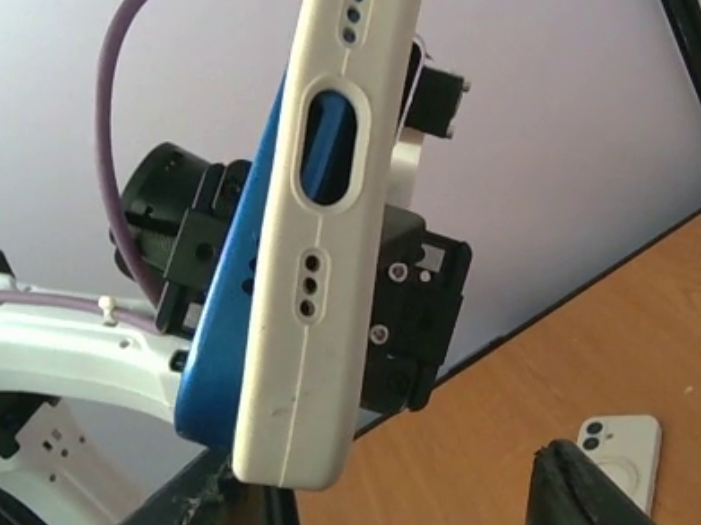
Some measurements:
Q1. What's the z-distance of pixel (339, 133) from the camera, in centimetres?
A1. 7.3

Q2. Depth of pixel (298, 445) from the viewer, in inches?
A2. 3.0

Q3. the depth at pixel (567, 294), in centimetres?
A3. 85.7

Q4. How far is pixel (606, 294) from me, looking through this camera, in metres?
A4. 0.810

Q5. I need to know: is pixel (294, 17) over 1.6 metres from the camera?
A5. No.

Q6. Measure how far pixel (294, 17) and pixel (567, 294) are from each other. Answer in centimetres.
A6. 46.1

